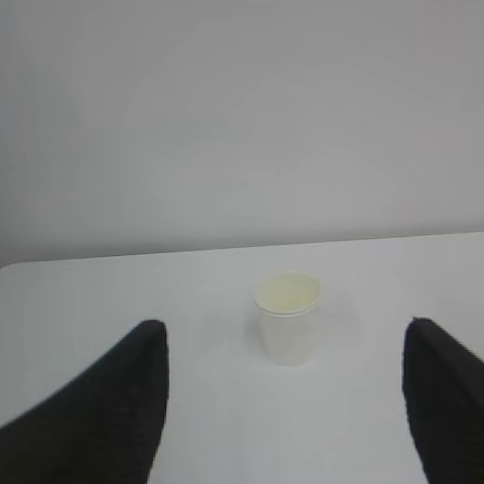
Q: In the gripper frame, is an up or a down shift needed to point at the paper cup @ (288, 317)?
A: down
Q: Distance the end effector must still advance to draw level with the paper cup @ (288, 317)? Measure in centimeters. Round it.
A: 33
